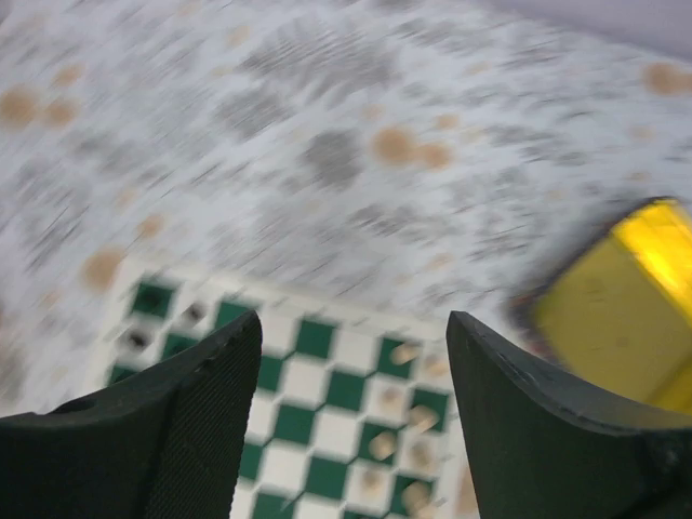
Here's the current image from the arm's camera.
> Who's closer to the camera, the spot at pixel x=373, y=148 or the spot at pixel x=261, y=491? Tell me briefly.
Should be the spot at pixel x=261, y=491.
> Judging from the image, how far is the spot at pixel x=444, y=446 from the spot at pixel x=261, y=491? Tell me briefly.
Looks like 6.3 inches.
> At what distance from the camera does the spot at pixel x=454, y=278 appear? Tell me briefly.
16.9 inches from the camera.
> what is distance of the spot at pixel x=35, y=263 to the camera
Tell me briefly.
About 16.5 inches from the camera.
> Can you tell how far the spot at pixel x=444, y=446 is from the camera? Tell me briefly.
15.8 inches or so.
